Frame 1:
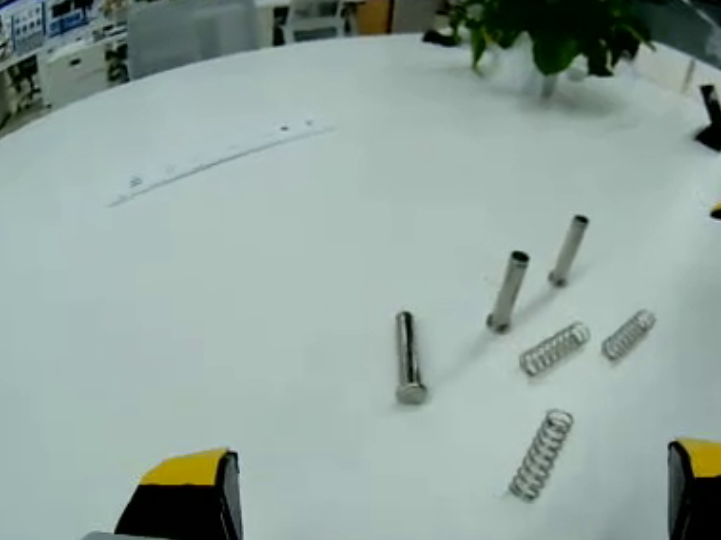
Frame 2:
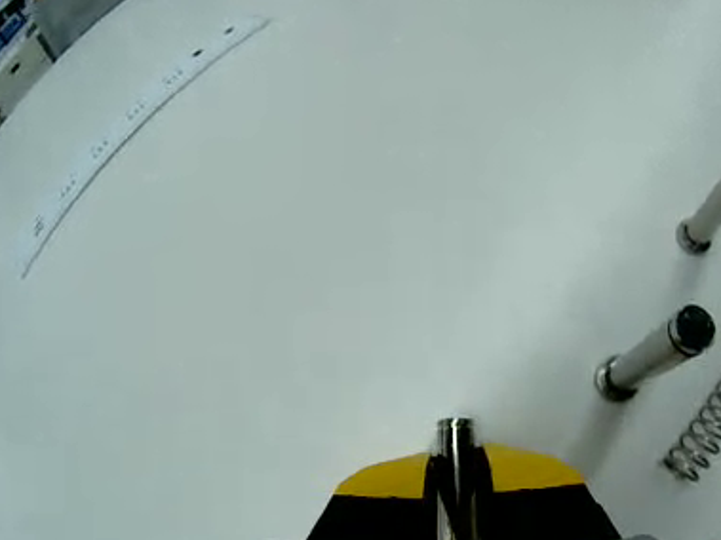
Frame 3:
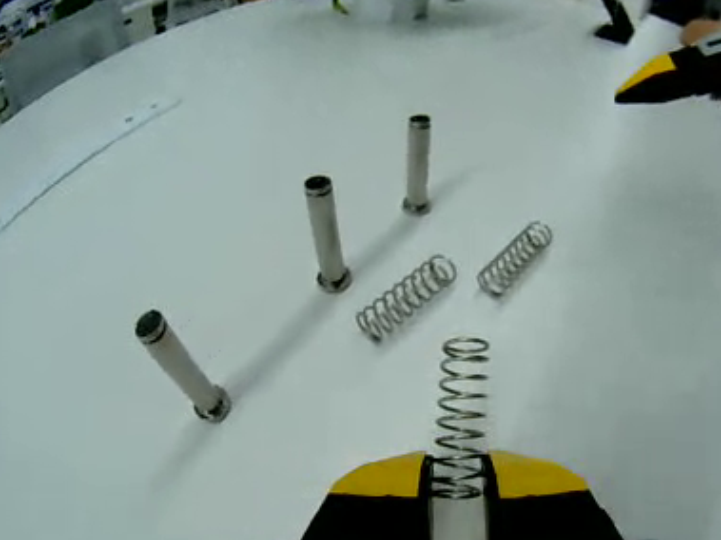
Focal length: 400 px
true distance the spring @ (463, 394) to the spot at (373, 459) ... 5 cm
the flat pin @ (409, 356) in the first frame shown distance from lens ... 22 cm
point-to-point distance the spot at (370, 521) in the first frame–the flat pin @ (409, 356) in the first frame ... 10 cm
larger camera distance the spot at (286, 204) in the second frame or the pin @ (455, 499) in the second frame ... the spot at (286, 204) in the second frame
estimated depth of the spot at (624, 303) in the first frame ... 26 cm
